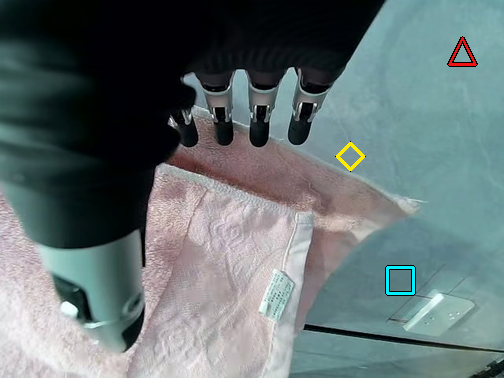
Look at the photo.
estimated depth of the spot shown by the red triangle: 202 millimeters
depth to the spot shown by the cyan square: 355 millimeters
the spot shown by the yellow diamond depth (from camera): 241 millimeters
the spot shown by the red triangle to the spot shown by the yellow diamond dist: 116 millimeters
